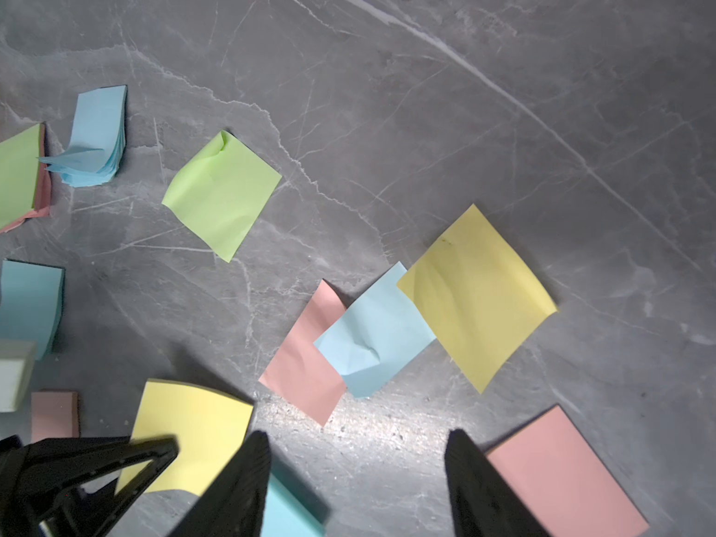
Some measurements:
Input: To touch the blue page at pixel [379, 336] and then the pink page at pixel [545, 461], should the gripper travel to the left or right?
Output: right
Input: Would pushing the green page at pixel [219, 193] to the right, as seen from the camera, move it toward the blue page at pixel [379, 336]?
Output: yes
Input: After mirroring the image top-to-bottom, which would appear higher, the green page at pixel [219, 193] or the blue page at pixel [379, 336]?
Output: the blue page
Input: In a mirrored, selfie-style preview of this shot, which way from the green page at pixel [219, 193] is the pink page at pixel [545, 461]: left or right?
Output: left
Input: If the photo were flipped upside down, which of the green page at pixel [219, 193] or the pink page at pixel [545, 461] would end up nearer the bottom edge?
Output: the green page
